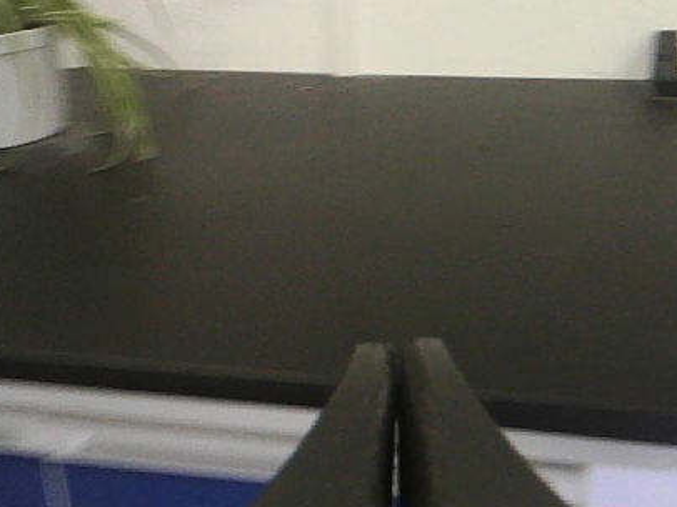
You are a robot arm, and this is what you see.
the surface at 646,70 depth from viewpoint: 42.6 inches
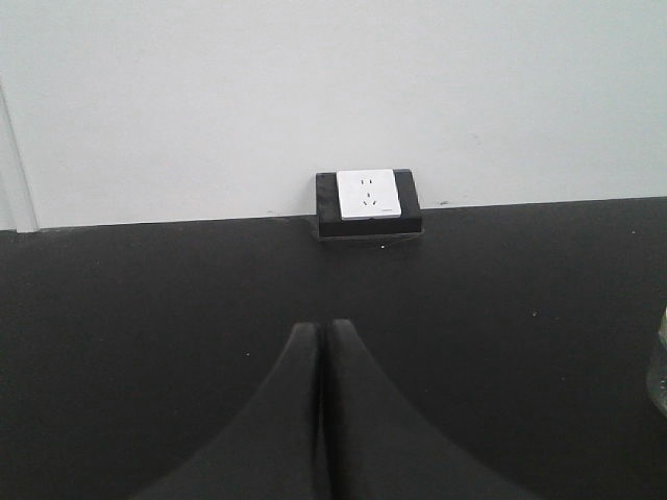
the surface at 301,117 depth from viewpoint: 29.1 inches
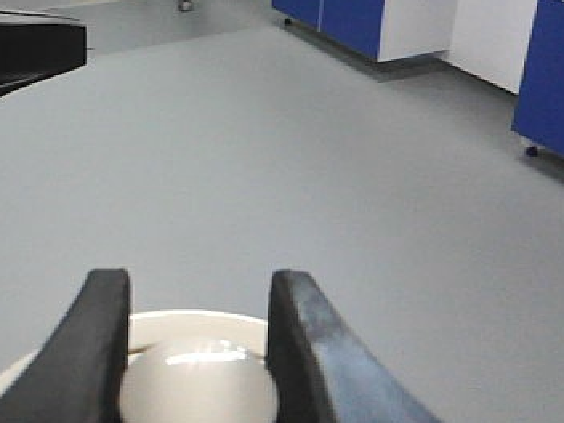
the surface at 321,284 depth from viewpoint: 72.3 inches
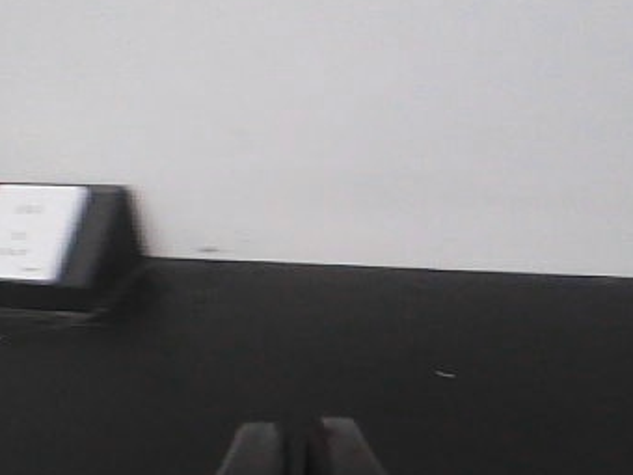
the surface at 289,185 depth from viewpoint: 27.8 inches
